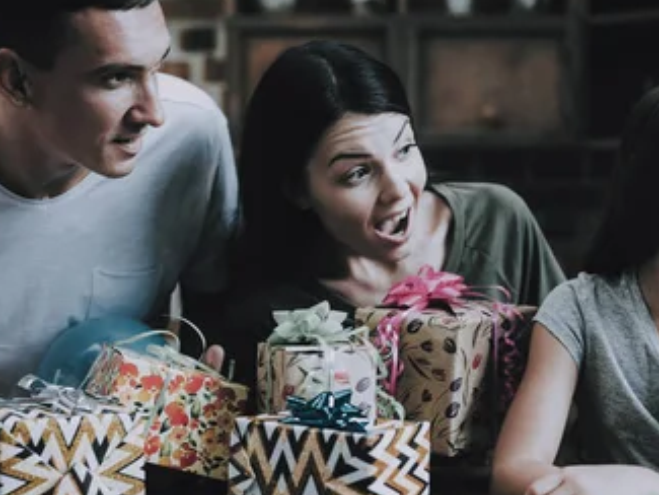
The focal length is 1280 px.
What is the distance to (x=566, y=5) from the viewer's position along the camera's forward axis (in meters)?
3.48

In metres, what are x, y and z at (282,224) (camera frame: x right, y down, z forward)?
(-0.07, -0.03, 1.84)

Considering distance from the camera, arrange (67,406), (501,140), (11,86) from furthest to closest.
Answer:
(501,140) > (11,86) > (67,406)

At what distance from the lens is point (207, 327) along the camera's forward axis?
1.86m

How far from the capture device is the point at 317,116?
1720 mm

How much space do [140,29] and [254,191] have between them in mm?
303

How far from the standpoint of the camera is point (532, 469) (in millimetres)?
1377

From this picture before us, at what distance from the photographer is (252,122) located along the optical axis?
1.83 meters

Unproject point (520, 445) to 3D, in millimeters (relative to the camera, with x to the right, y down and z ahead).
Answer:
(211, 218, 1415)

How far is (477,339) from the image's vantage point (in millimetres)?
1485

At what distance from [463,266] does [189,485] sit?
1.76 feet

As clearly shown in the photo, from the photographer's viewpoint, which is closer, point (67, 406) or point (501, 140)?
point (67, 406)

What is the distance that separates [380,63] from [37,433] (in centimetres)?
74

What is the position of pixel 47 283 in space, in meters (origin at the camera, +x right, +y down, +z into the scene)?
(-0.41, 0.05, 1.88)

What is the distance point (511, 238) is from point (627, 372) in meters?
0.42

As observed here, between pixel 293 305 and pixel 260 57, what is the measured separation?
67.9 inches

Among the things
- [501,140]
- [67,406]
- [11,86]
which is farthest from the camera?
[501,140]

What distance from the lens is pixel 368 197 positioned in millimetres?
1672

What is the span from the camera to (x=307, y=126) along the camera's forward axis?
68.2 inches

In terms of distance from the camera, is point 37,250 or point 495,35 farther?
point 495,35

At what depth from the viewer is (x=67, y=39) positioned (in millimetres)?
1671

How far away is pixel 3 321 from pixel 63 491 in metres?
0.63

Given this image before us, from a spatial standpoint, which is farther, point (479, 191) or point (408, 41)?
point (408, 41)
